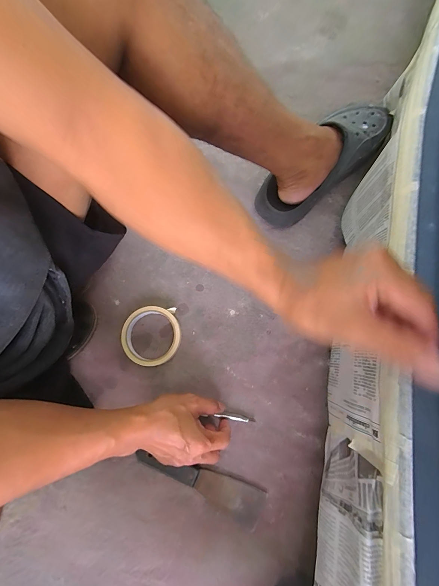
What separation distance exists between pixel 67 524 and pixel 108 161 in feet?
1.602

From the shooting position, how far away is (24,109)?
6.99 inches

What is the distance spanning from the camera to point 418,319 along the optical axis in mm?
184

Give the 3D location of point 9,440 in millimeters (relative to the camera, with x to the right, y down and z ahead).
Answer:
(-190, 133, 248)

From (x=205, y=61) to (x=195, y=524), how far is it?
58.1 cm

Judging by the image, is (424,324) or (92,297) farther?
(92,297)

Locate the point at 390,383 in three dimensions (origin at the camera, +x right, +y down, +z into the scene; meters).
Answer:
(0.156, 0.083, 0.250)

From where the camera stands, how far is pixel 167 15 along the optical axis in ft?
0.850

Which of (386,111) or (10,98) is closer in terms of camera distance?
(10,98)

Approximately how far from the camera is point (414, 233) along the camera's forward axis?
0.273m

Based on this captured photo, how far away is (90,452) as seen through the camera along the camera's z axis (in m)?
0.291

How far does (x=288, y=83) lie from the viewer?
56.7 centimetres

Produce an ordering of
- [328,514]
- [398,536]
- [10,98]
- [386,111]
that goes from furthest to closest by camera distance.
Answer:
[386,111], [328,514], [398,536], [10,98]

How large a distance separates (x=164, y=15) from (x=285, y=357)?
0.441 meters

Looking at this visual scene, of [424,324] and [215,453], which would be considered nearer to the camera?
[424,324]

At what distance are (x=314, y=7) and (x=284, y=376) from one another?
0.804 metres

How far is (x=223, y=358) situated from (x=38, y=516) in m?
0.350

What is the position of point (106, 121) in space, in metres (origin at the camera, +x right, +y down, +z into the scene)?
(-0.081, -0.123, 0.198)

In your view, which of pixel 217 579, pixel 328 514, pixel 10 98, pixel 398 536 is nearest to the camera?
pixel 10 98

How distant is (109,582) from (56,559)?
0.082 meters

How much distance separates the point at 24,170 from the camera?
28.0 centimetres

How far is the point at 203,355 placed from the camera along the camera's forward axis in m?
0.450

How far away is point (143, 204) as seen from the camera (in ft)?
0.737
